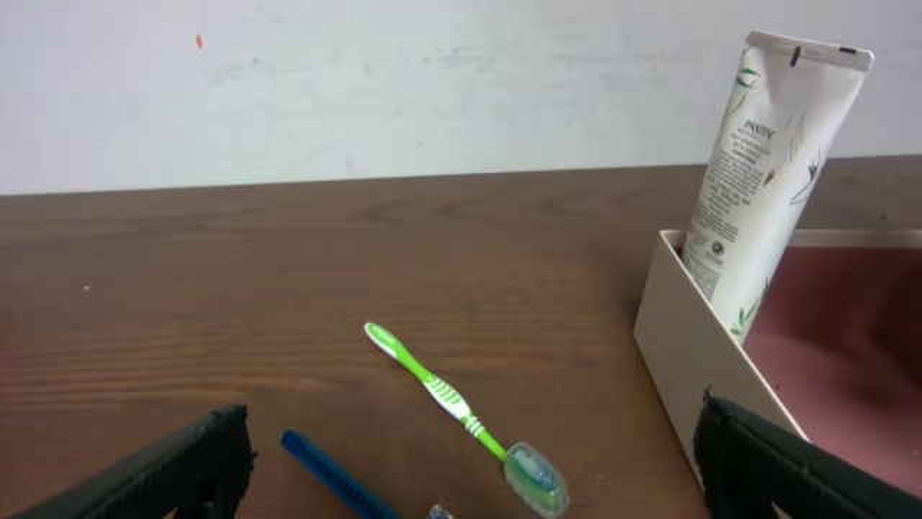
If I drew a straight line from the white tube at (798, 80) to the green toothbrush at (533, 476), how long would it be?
I get 227 millimeters.
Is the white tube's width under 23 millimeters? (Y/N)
N
